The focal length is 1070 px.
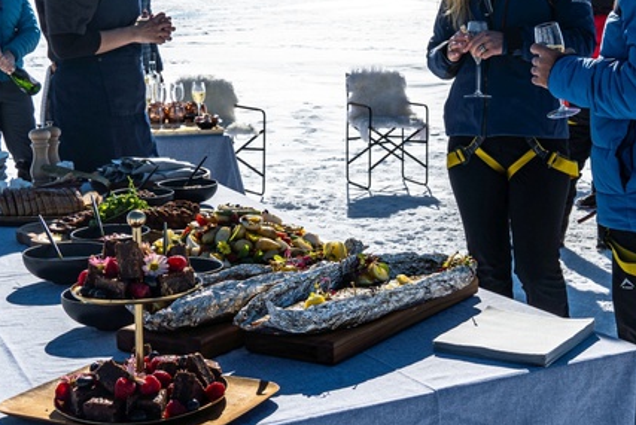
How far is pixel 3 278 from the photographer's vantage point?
2896 mm

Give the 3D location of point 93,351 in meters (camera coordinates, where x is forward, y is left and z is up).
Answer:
(2.27, 0.45, -0.28)

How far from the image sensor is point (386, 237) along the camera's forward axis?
7599mm

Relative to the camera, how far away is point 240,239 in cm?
279

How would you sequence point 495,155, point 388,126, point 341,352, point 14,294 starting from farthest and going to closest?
point 388,126
point 495,155
point 14,294
point 341,352

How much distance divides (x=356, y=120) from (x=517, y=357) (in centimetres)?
811

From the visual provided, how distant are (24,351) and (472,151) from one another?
1.86m

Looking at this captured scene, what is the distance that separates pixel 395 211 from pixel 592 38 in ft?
16.4

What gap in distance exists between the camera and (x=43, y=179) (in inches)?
153

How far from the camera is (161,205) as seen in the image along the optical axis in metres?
3.48

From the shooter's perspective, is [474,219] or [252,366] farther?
[474,219]

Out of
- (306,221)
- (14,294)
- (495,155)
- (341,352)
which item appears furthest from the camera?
(306,221)

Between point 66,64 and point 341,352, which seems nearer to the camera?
point 341,352

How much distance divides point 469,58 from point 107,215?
1.39m

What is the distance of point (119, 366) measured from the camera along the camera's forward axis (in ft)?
6.13

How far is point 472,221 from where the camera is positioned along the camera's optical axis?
3766mm

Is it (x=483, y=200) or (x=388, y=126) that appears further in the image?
(x=388, y=126)

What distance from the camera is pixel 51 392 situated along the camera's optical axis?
1.94 m

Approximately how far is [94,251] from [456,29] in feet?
5.53

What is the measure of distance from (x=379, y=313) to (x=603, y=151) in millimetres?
1106

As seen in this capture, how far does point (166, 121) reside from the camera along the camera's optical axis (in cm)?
651

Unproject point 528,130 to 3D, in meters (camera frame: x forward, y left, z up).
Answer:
(3.60, -0.71, 0.28)

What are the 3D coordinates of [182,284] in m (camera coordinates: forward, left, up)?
(2.17, 0.26, -0.14)
